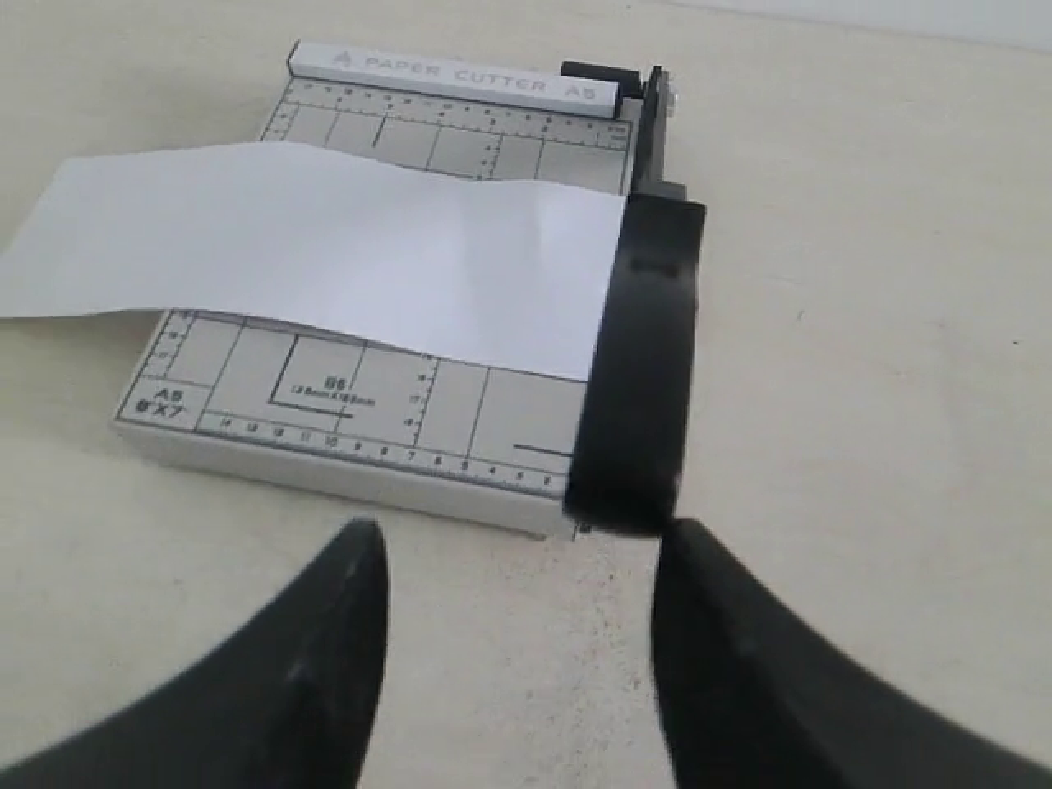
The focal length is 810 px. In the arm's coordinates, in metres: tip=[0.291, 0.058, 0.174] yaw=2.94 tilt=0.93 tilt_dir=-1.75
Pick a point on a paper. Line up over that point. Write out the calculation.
Paper: pixel (484, 272)
Where the gripper would land: (524, 751)
Offset right in the image ≈ -0.018 m
Offset up in the image ≈ 0.177 m
Image right, in the arm's axes = (cos(yaw), sin(yaw)) = (cos(2.94), sin(2.94)) = (-0.980, 0.200)
Image up, in the arm's axes = (-sin(yaw), cos(yaw)) = (-0.200, -0.980)
Move = offset right × image right + offset up × image up = -0.018 × (-0.980, 0.200) + 0.177 × (-0.200, -0.980) = (-0.018, -0.177) m
New position = tip + move = (0.291, 0.058) + (-0.018, -0.177) = (0.273, -0.119) m
Distance to move = √((-0.018)² + (-0.177)²) = 0.178 m
Lined up to begin with (within 0.02 m)? 0.178 ≥ 0.02, so no
